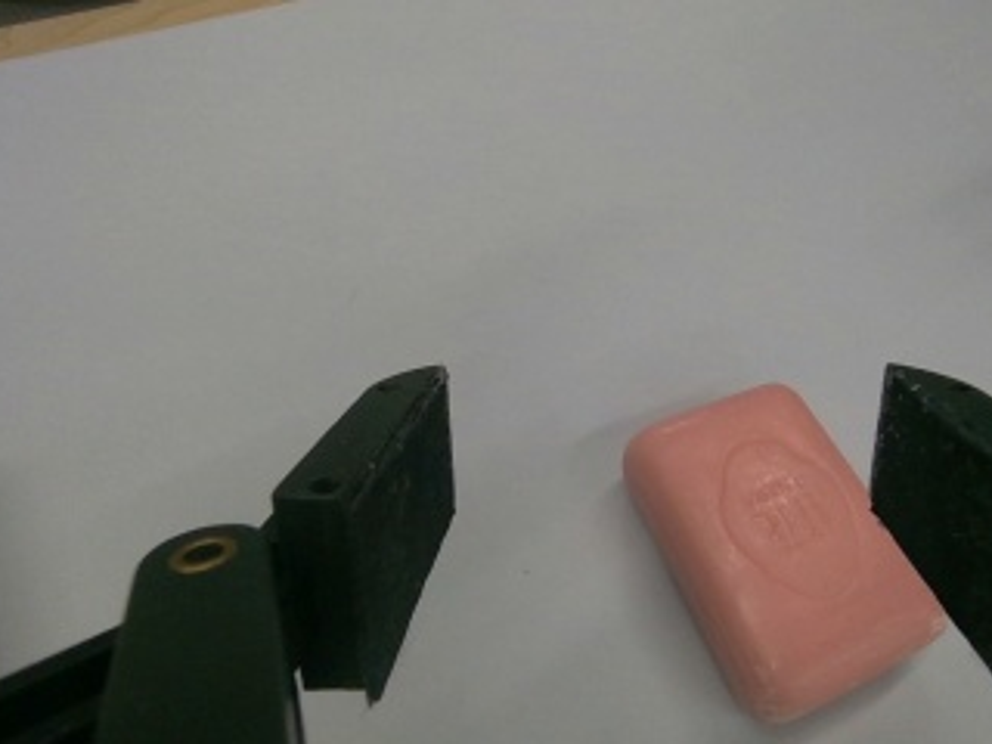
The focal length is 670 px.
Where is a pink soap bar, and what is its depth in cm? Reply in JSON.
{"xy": [779, 550], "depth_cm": 16.1}
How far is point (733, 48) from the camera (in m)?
0.344
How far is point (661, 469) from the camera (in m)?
0.173
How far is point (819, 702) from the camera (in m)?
0.150
